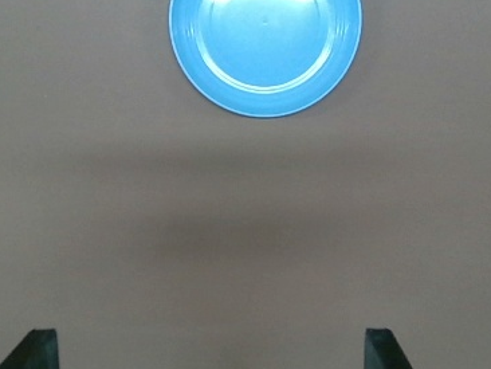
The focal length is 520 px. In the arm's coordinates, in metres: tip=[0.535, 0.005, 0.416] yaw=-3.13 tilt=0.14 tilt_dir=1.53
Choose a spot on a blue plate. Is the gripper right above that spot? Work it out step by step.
Blue plate: pixel (266, 18)
Where the gripper would land: (238, 113)
Gap right in the picture ~ 0.031 m
Gap up in the picture ~ 0.102 m
Picture right, in the arm's axes = (cos(yaw), sin(yaw)) = (cos(-3.13), sin(-3.13)) = (-1.000, -0.012)
Picture up, in the arm's axes = (-sin(yaw), cos(yaw)) = (0.012, -1.000)
Move = gap right * picture right + gap up * picture up = 0.031 * (-1.000, -0.012) + 0.102 * (0.012, -1.000) = (-0.030, -0.102) m
Goal = tip + move = (0.535, 0.005) + (-0.030, -0.102) = (0.505, -0.097) m
Distance to move = sqrt((-0.030)**2 + (-0.102)**2) = 0.106 m
Lined up (within 0.02 m)? 0.106 >= 0.02, so no
